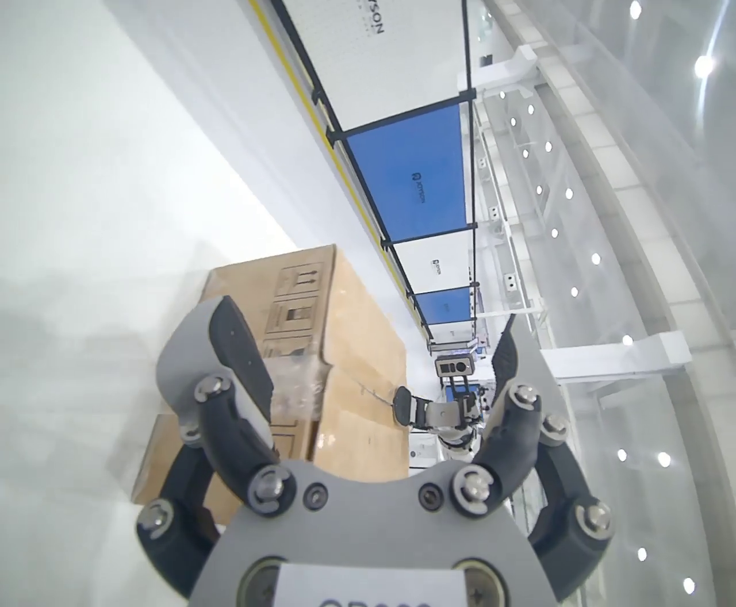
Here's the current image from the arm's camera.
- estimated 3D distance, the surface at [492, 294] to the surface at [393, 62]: 5.48 m.
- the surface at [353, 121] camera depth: 2.12 m.
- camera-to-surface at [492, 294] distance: 6.36 m.
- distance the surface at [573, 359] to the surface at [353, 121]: 4.84 m.
